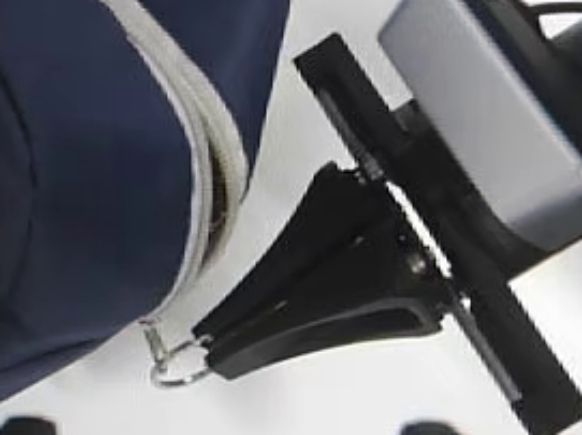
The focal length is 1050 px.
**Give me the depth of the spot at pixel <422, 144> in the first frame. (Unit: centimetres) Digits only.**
26.2

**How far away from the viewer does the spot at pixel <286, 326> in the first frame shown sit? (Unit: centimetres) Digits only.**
26.9

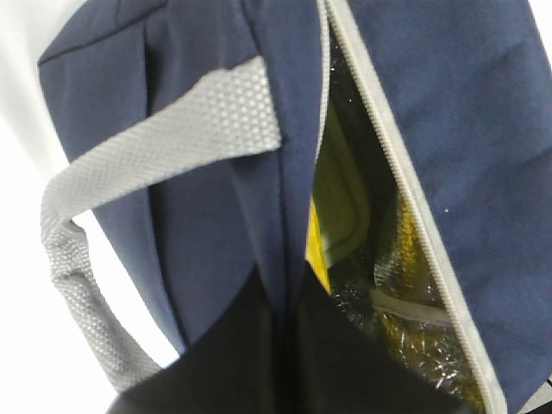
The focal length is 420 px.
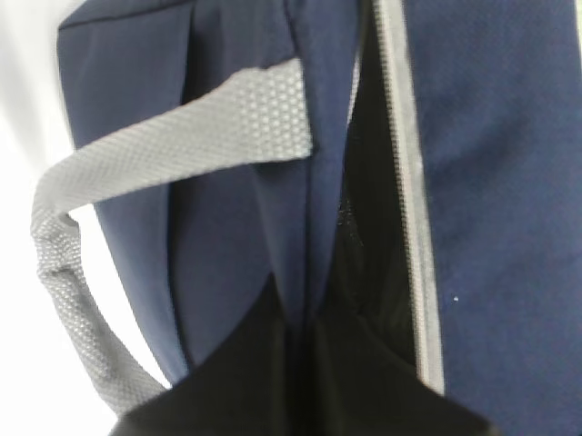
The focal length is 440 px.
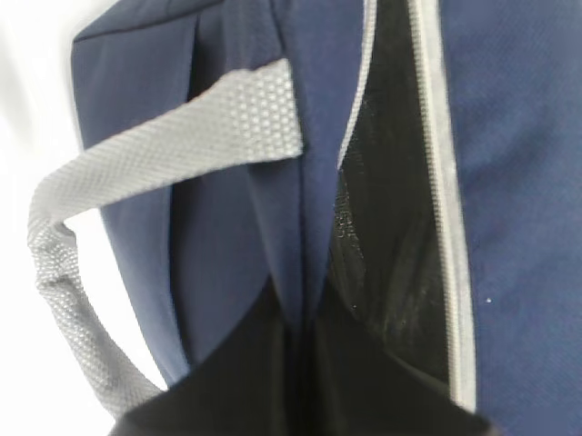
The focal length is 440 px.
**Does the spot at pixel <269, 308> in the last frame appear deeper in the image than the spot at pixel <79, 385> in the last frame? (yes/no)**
no

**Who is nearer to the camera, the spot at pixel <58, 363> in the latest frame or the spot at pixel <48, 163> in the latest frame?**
spot at pixel <48, 163> in the latest frame

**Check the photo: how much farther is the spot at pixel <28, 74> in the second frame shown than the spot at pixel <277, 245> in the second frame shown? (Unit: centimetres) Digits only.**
8.9

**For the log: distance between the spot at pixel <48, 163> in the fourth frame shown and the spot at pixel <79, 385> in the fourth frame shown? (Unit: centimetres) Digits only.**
11.7

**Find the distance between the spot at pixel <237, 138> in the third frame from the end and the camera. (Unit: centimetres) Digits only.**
9.1

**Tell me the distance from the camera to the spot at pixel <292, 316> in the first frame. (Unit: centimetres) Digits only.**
26.8

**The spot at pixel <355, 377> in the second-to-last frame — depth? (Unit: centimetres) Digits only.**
7.5

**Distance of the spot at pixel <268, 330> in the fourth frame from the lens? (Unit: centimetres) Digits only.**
9.2

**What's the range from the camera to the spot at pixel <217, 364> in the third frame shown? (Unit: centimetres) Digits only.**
7.8

